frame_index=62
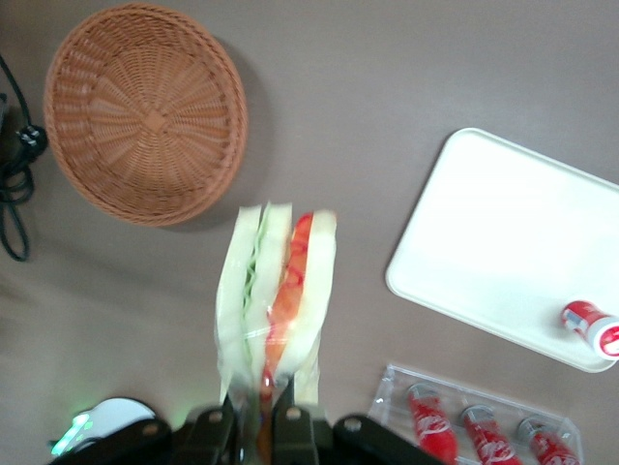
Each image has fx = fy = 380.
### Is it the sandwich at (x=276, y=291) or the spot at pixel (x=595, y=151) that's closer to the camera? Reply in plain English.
It's the sandwich at (x=276, y=291).

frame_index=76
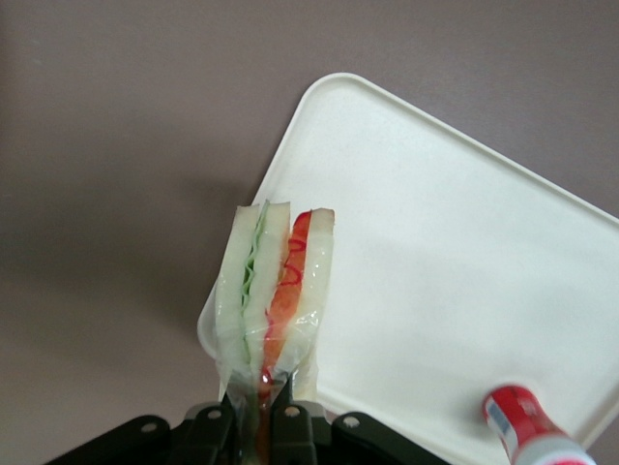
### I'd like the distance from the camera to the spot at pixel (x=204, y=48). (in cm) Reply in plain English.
The spot at pixel (x=204, y=48) sits about 28.8cm away.

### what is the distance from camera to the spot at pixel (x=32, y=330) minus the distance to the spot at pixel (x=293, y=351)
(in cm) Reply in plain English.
Roughly 21.7cm farther from the camera.

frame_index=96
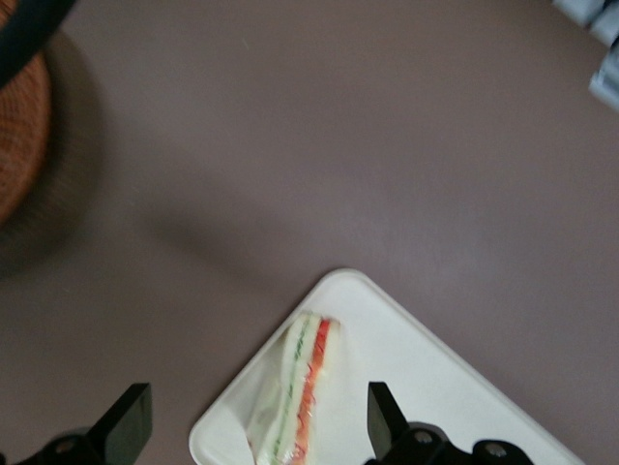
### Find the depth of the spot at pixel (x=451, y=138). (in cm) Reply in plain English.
About 37.7cm.

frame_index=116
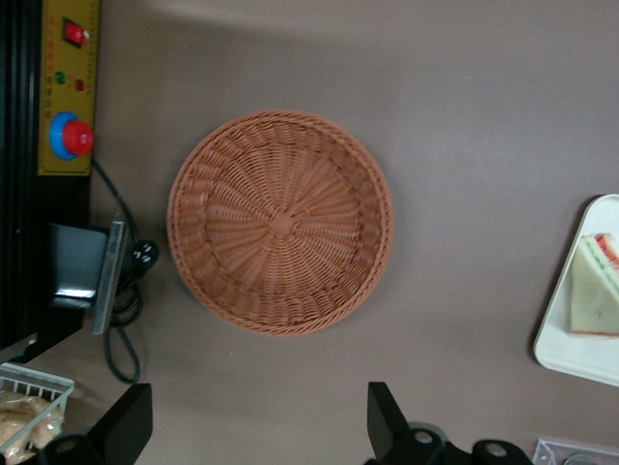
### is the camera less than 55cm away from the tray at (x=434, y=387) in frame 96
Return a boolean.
true

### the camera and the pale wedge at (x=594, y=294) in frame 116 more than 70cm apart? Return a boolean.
false

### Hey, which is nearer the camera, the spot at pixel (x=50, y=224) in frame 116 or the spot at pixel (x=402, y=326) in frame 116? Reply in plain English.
the spot at pixel (x=50, y=224) in frame 116

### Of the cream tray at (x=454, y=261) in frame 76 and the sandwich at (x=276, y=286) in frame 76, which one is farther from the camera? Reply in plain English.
The cream tray lies farther out.

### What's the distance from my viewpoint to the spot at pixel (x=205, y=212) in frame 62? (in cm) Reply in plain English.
Around 58.7cm.

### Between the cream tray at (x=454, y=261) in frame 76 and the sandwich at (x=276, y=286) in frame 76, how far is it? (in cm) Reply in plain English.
The distance is about 21.7cm.

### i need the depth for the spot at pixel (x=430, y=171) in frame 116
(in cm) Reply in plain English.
Approximately 51.9cm.

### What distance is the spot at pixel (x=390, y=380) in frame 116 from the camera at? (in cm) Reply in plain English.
That's 56.9cm.

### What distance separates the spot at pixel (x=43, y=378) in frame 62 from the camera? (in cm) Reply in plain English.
It's 68.3cm away.

